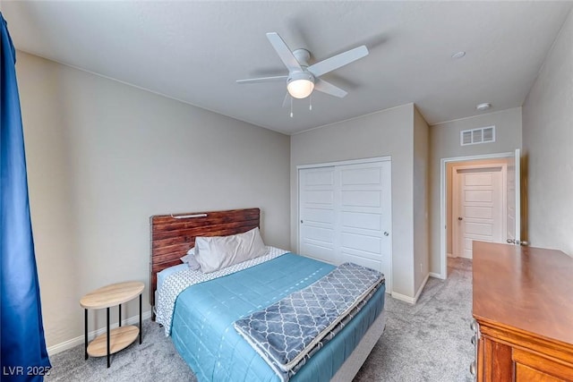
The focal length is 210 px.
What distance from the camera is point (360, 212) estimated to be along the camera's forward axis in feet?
11.1

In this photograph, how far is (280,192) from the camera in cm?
414

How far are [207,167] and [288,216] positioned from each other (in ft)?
6.31

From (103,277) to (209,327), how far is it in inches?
57.5

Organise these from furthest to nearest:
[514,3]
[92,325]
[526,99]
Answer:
[526,99]
[92,325]
[514,3]

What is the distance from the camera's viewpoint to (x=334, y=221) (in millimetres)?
3730

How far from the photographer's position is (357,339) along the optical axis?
160cm

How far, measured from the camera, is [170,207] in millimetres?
2641

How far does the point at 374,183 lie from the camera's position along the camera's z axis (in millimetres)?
3225

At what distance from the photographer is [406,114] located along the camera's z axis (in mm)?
2840

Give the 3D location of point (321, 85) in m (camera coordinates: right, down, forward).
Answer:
(0.31, -0.91, 1.85)

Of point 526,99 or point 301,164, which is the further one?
point 301,164

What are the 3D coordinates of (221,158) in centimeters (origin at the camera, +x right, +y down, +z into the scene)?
(-96, -48, 319)

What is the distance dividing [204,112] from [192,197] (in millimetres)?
1188

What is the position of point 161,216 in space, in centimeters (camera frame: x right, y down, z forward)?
(-146, 30, 251)

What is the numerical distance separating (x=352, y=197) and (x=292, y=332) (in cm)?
254

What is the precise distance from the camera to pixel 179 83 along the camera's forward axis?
2.31 m

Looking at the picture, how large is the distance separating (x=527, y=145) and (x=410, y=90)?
1615 millimetres

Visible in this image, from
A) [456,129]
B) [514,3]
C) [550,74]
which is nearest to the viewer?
[514,3]

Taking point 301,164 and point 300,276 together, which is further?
point 301,164

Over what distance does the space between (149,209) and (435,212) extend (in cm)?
430

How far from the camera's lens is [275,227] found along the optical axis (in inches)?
159

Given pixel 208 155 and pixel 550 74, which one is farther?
pixel 208 155
